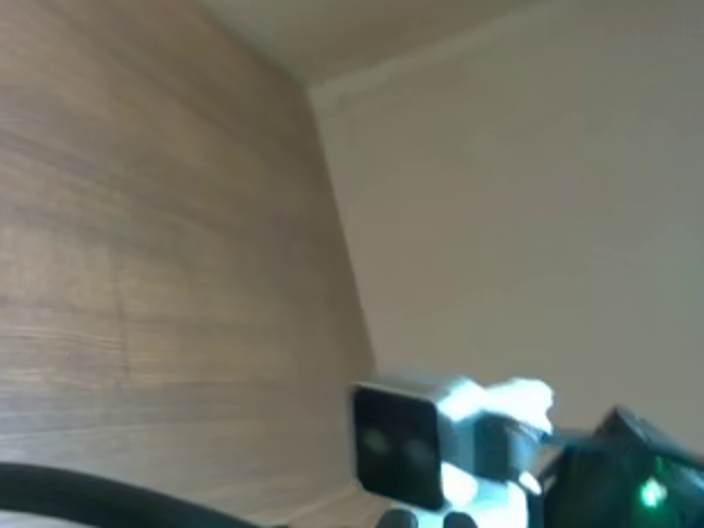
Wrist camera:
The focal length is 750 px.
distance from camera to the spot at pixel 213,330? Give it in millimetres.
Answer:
It's about 617 millimetres away.
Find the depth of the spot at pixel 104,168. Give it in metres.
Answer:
Somewhere near 0.552 metres.
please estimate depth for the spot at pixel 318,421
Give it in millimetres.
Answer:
About 734 millimetres from the camera.
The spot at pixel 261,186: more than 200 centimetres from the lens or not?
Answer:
No
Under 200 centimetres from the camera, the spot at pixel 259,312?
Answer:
Yes
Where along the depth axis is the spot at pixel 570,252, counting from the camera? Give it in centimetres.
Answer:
It's roughly 85.7 centimetres from the lens.
